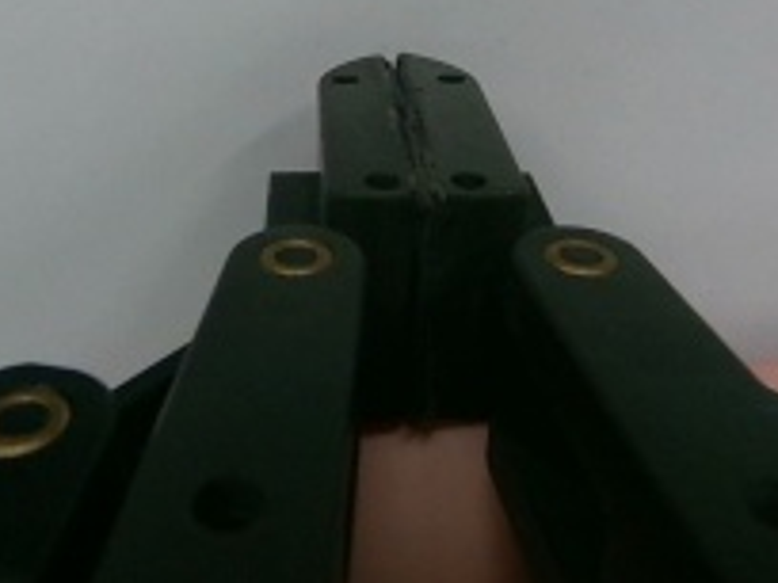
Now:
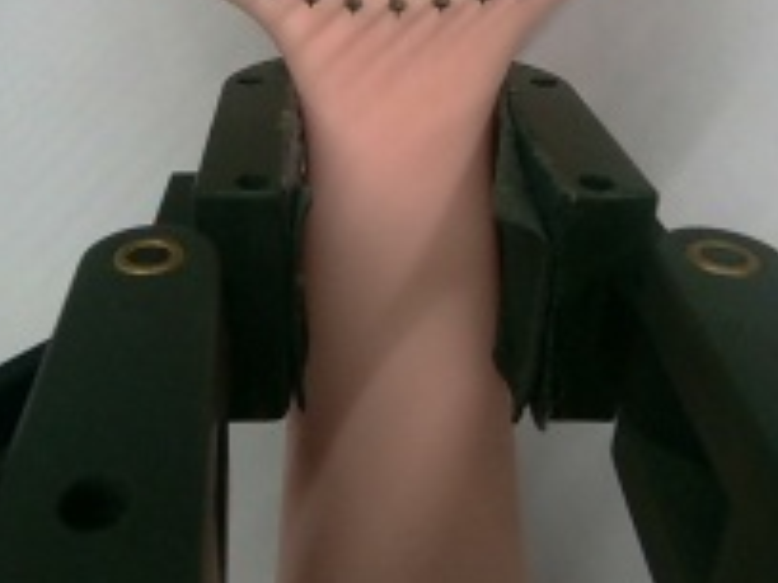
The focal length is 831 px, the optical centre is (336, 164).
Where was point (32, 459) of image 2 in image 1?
on the gripper
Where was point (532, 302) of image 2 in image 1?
on the gripper
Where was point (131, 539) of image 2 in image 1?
on the gripper
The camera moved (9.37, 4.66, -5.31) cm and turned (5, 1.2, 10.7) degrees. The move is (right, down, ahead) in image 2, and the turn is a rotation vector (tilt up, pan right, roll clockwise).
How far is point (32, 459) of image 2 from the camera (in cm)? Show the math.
Match in image 1: it moves with the camera, so can't triangulate
Estimated depth ≈ 5.3 cm
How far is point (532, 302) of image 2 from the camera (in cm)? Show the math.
Match in image 1: it moves with the camera, so can't triangulate
Estimated depth ≈ 8.0 cm
